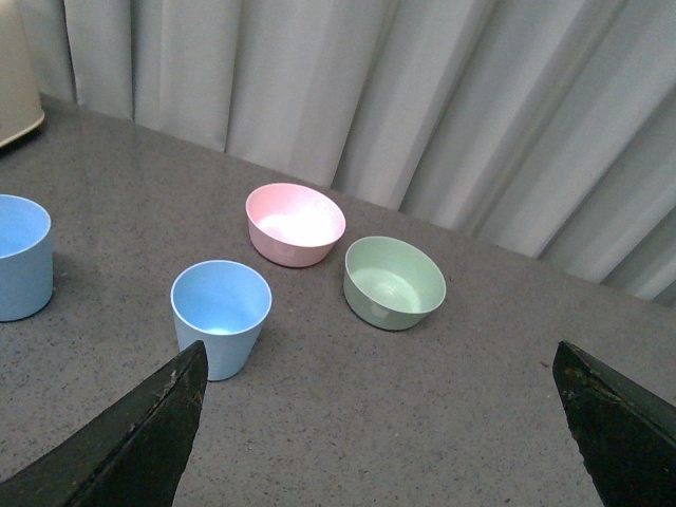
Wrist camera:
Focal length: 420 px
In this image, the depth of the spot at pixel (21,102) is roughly 495 mm.
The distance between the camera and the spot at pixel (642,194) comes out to 606 mm.
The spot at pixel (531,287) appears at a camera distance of 611 mm.
